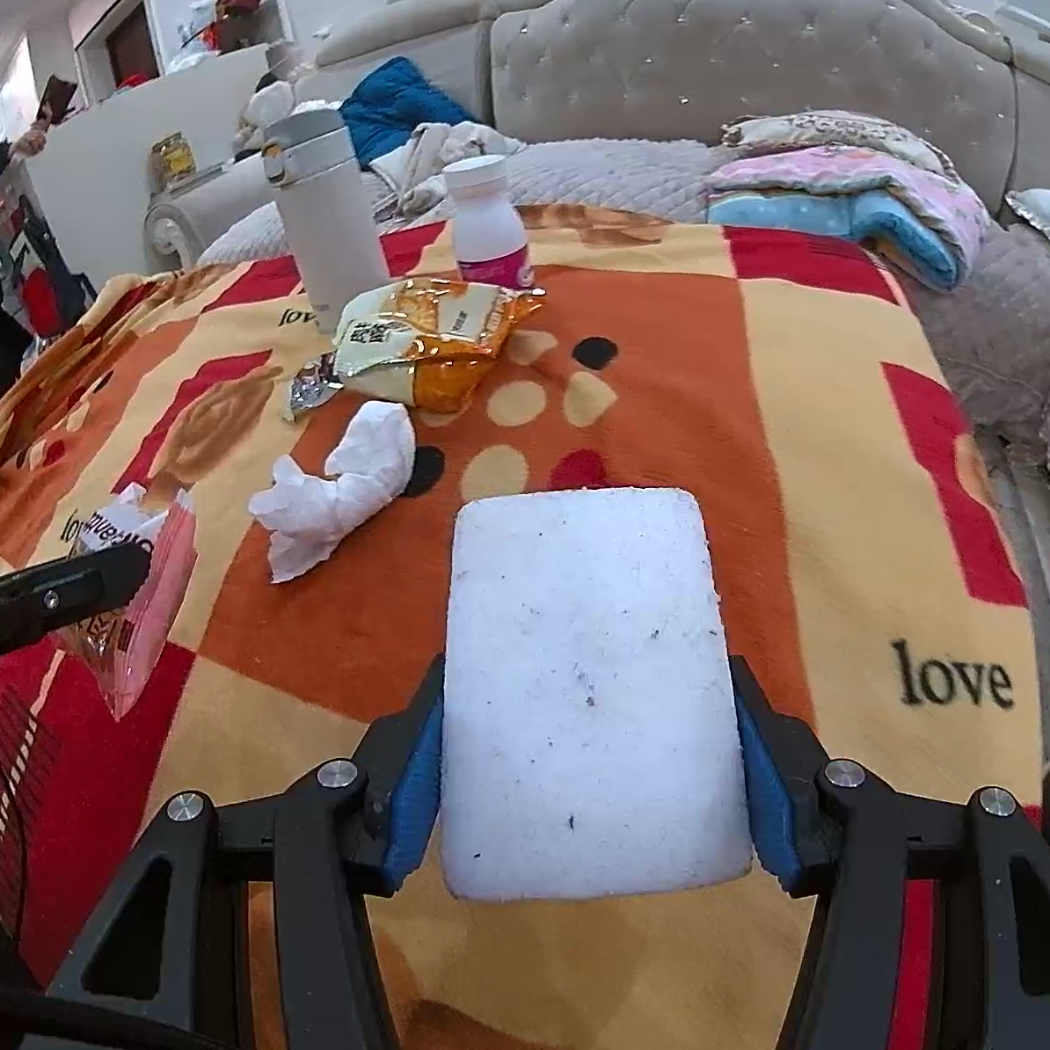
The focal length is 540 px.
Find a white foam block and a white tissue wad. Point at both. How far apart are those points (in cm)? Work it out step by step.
White foam block: pixel (592, 746), depth: about 9.3 cm
White tissue wad: pixel (309, 512), depth: about 20.2 cm
Difference across the image: about 12.2 cm
Depth difference = 20.2 - 9.3 = 10.9 cm
Straight-line distance = sqrt(difference across the image^2 + depth difference^2) = sqrt(12.2^2 + 10.9^2) = 16.4 cm
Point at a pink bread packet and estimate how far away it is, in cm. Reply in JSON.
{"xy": [118, 643], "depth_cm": 11.5}
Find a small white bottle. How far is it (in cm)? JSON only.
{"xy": [489, 237], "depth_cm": 30.3}
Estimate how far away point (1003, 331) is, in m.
0.70
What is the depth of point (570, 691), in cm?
9.9
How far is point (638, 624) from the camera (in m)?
0.10
